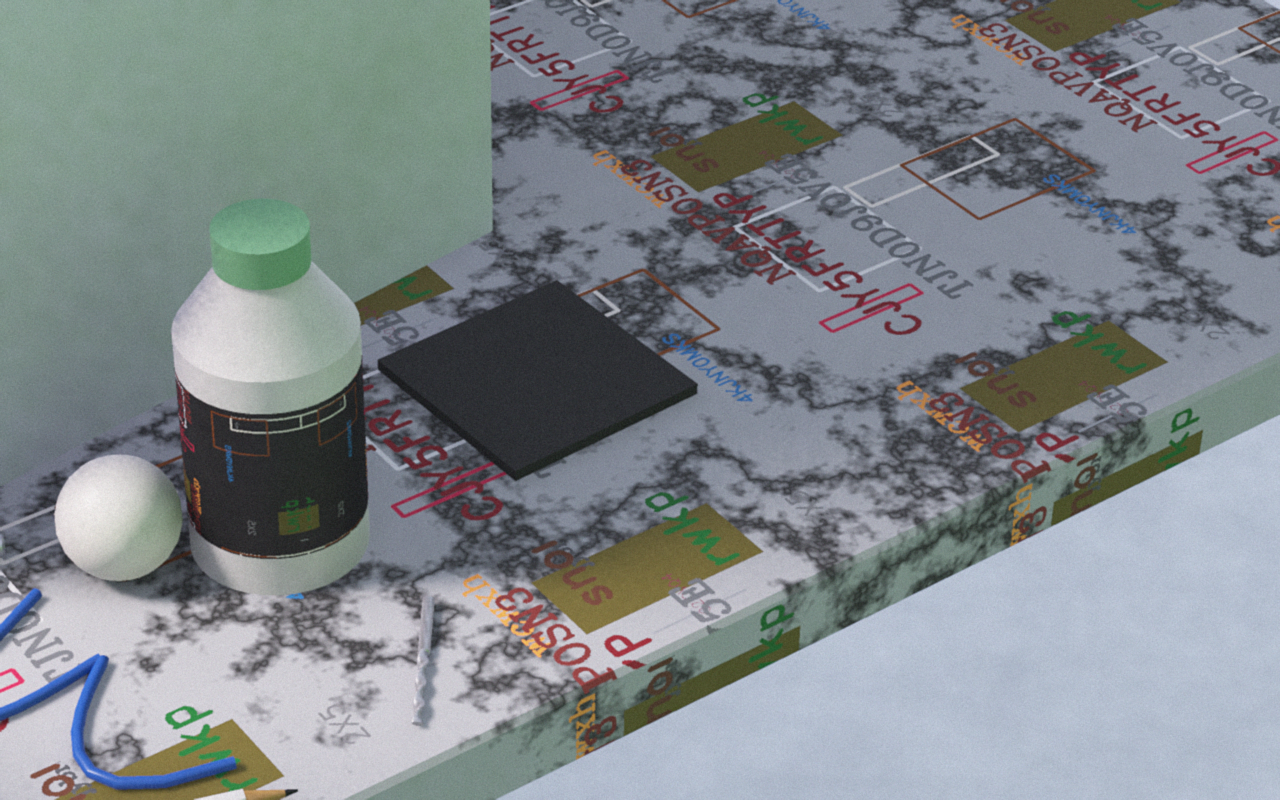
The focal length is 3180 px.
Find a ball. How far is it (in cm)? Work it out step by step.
Location: (118, 517)
Opposite edges: (74, 562), (162, 473)
Apparent span = √((162 − 74)² + (562 − 473)²) = 125 px
Real span ≈ 3.9 cm
Distance = focal length × real span ÷ apparent span = 3180 × 3.9 ÷ 125 = 99.2 cm
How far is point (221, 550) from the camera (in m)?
1.003
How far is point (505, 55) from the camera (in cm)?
127.4
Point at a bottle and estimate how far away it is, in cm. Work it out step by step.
Location: (271, 409)
Opposite edges: (255, 199), (287, 594)
Apparent span = √((287 − 255)² + (594 − 199)²) = 396 px
Real span ≈ 12.9 cm
Distance = focal length × real span ÷ apparent span = 3180 × 12.9 ÷ 396 = 103.6 cm
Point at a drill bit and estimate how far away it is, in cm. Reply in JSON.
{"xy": [423, 657], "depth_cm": 98.1}
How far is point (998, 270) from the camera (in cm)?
115.9
